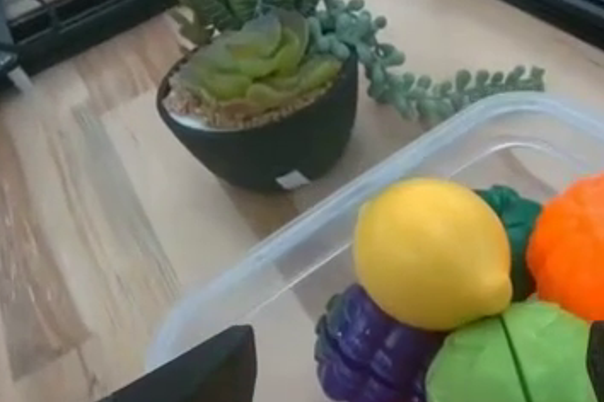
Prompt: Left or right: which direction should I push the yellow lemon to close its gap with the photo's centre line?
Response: left

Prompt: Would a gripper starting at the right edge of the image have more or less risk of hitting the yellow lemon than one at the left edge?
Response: more

